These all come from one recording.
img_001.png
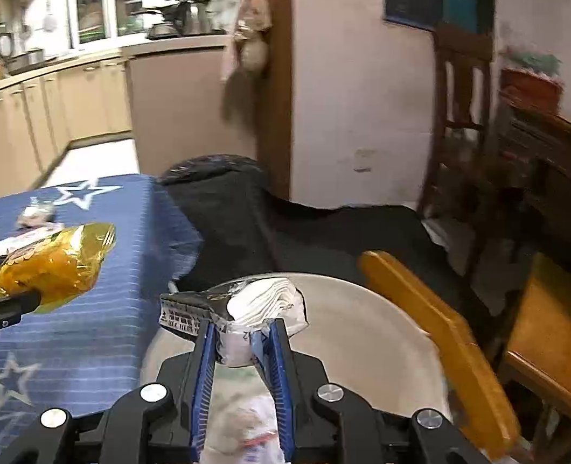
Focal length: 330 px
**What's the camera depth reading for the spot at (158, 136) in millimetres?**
1255

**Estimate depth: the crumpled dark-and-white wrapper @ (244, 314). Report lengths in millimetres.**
119

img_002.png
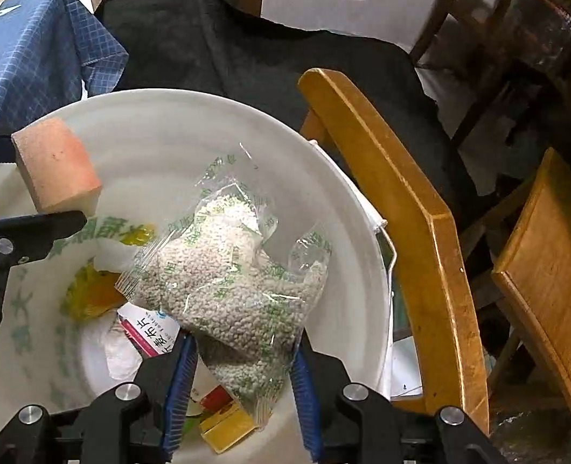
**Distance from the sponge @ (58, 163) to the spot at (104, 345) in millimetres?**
214

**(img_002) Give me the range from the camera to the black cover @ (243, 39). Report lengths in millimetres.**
770

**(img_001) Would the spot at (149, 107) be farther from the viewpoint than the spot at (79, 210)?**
Yes

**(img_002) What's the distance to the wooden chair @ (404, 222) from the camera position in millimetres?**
180

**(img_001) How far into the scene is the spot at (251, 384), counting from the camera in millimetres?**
393

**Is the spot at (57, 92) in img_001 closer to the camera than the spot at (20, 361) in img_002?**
No

